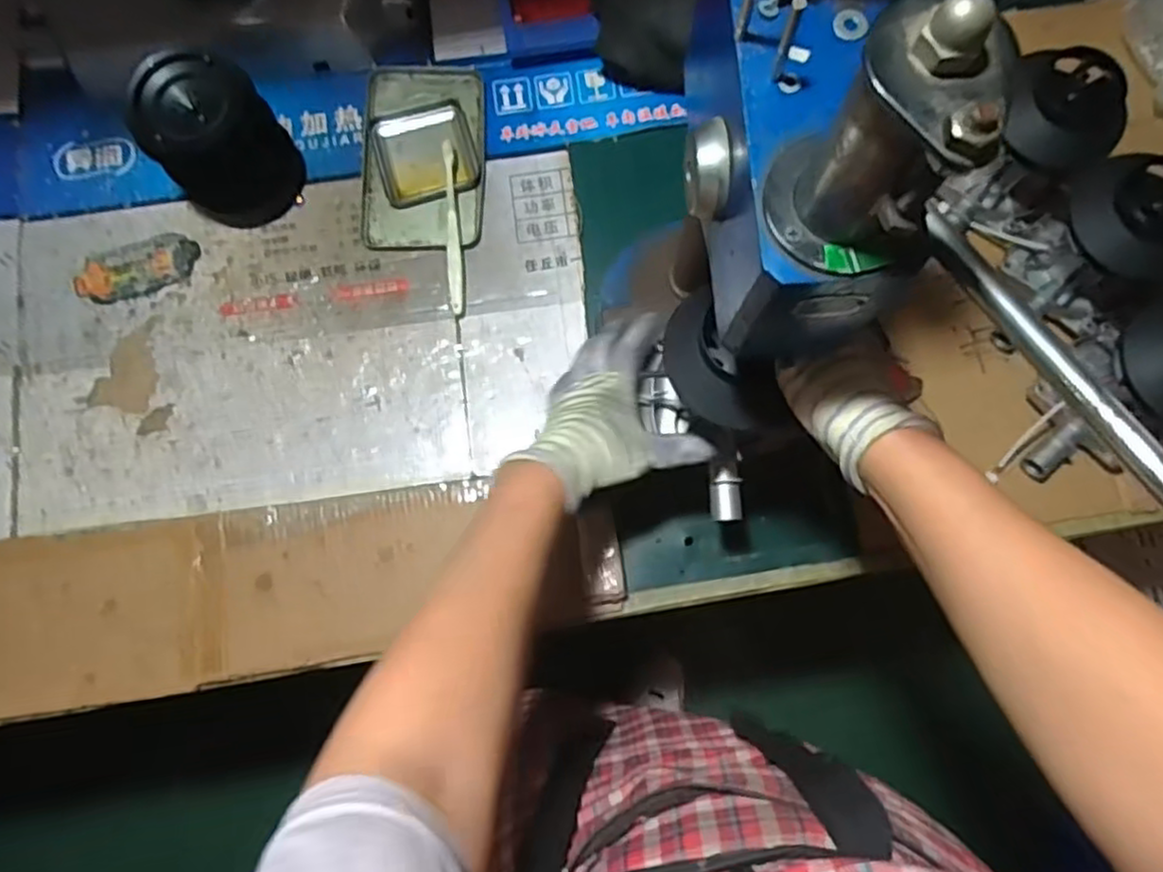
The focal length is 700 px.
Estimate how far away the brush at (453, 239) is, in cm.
68.2
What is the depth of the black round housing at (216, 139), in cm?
64.4
